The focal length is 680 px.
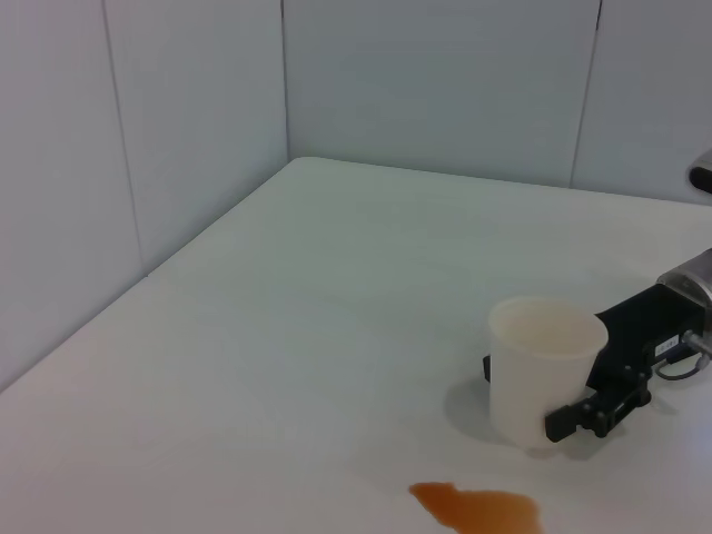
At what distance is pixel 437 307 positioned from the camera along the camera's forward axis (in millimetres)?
609

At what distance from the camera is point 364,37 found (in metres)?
0.856

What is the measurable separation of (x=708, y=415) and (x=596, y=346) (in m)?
0.146

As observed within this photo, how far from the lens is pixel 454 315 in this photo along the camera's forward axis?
1.963ft

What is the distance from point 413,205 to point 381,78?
0.594ft

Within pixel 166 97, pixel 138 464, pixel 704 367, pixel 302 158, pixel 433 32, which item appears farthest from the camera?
pixel 302 158

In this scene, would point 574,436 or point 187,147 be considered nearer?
point 574,436

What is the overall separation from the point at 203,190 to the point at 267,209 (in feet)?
0.303

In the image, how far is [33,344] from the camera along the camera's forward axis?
509mm

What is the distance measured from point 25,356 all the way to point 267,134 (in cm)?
46.0

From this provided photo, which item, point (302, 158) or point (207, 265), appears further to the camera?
point (302, 158)

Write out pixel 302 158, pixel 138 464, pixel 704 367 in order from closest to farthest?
pixel 138 464
pixel 704 367
pixel 302 158

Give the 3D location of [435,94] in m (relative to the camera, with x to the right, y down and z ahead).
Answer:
(0.111, -0.224, 0.866)

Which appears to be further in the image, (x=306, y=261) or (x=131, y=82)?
(x=306, y=261)

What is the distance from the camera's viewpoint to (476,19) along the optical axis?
2.653ft

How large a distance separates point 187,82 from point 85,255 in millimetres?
210

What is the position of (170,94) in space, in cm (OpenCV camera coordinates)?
(-16.5, -16.3, 63.3)

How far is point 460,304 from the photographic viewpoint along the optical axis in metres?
0.616

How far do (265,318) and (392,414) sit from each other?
6.19 inches

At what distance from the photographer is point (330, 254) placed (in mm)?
696

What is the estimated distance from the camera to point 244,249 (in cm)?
69.6

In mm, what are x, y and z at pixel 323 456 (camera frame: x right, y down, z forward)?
(-16, 121, 438)

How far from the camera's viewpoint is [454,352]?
1.796 feet
